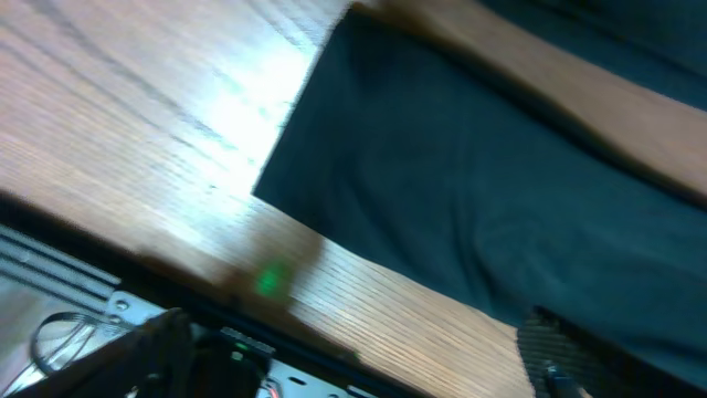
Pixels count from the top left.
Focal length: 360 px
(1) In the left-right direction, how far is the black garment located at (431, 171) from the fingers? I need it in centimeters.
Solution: right by 4.5
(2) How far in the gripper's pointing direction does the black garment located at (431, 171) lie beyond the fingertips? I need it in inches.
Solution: 5.0
